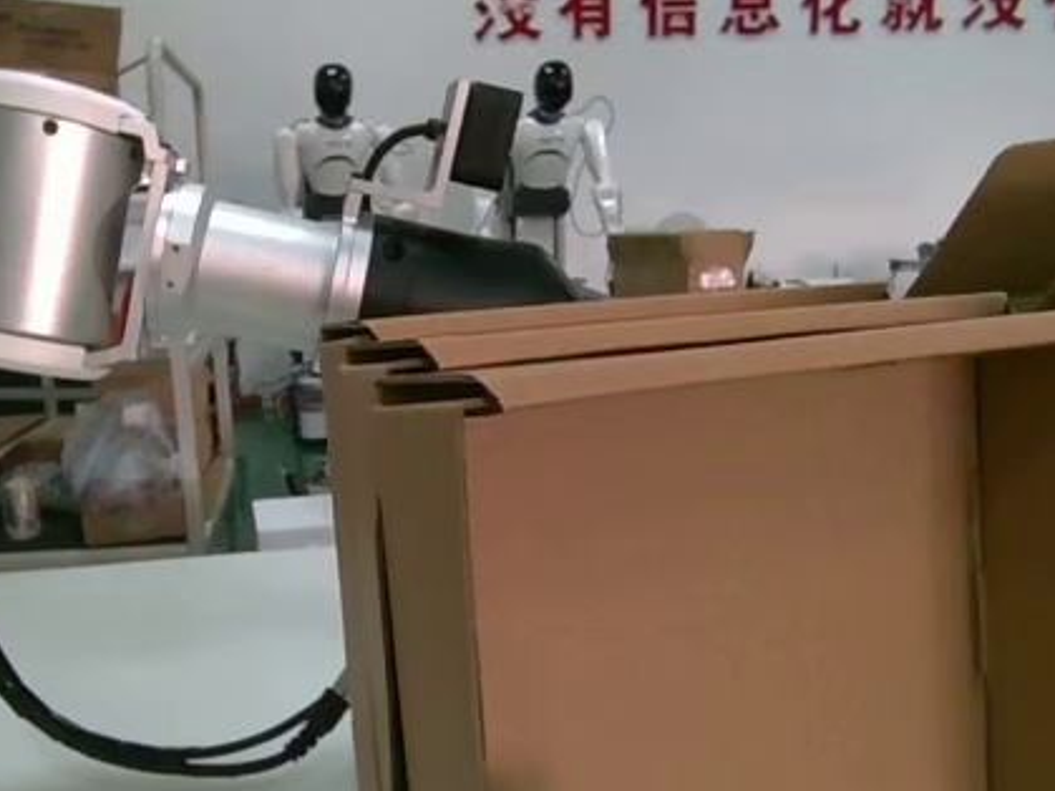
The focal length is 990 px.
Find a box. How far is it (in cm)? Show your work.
Position in the image: (681, 263)
Endpoints: (613, 265), (747, 260)
Span in the image = sqrt((747 - 613)^2 + (265 - 260)^2) = 134 px
Actual span ≈ 37.5 cm
Distance from the camera = focal length * actual span / span in the image = 990 * 37.5 / 134 = 277.1 cm
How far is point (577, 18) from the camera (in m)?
3.841
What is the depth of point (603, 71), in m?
3.900
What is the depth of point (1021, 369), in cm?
24.3
